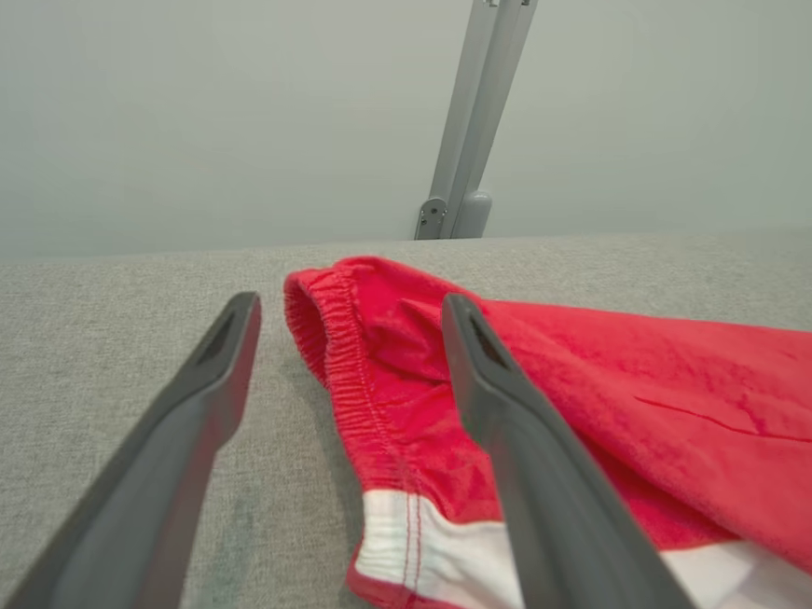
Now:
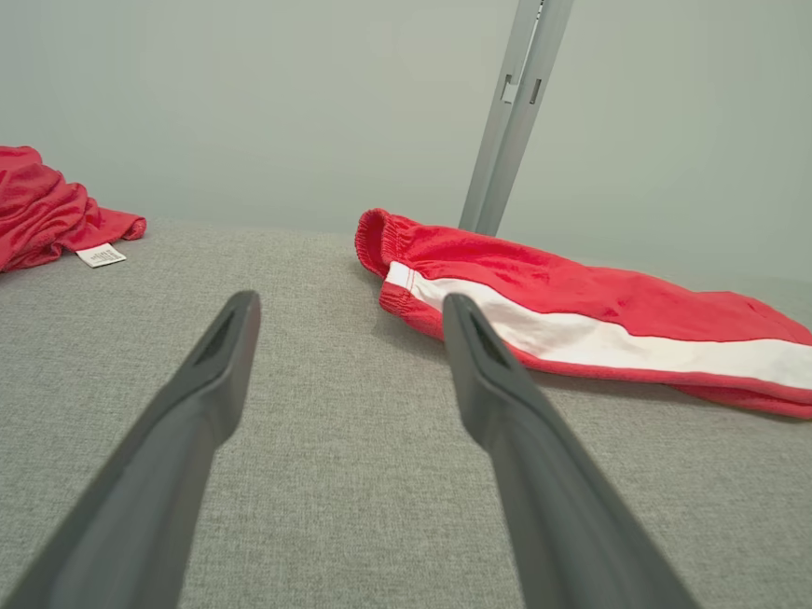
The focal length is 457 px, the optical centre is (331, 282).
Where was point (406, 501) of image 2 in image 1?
out of view
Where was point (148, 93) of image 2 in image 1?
out of view
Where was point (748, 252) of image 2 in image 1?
[763, 177]
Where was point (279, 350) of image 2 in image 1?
out of view
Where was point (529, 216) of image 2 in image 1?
[518, 160]
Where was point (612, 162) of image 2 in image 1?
[622, 82]
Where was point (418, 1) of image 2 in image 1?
out of view
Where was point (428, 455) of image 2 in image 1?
out of view
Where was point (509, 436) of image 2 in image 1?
on the gripper
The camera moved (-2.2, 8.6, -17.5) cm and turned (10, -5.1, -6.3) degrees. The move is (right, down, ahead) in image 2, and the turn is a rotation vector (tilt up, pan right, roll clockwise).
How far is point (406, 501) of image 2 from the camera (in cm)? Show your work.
Match in image 1: out of view, so can't triangulate
Estimated depth ≈ 20.6 cm
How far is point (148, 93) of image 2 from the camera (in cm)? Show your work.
Match in image 1: out of view, so can't triangulate
Estimated depth ≈ 64.7 cm
